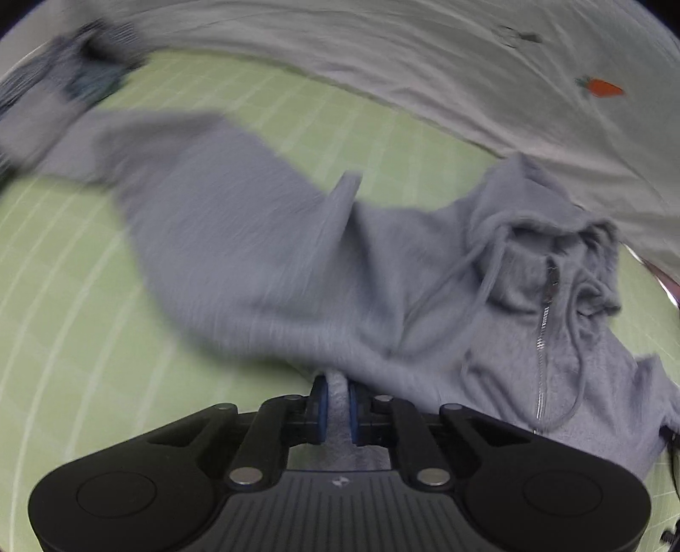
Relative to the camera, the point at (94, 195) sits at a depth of 18.5cm.
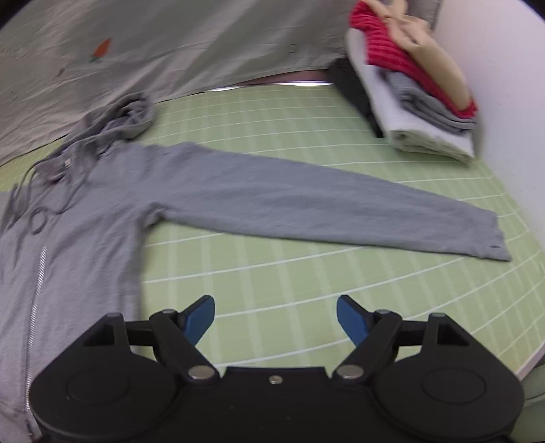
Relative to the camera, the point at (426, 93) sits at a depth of 32.0cm.
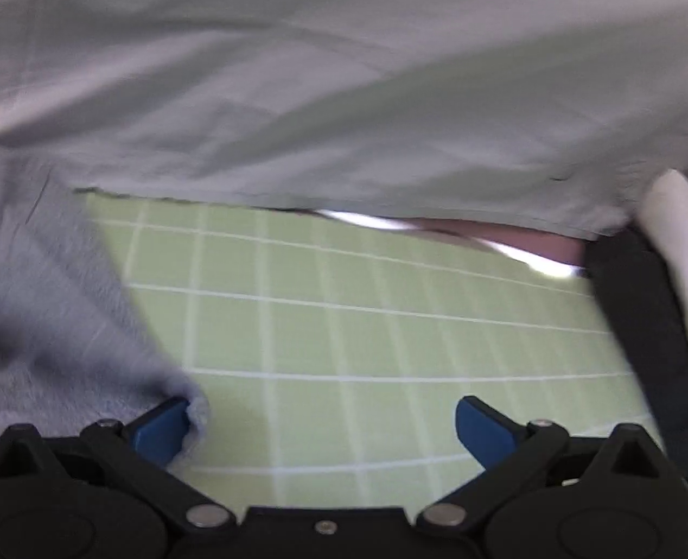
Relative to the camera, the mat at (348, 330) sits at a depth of 21.0cm.
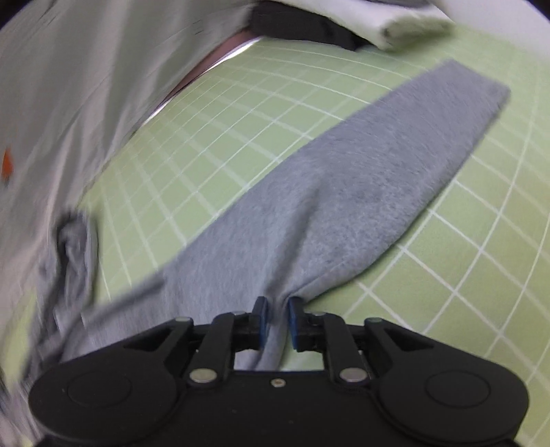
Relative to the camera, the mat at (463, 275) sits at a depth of 13.4cm.
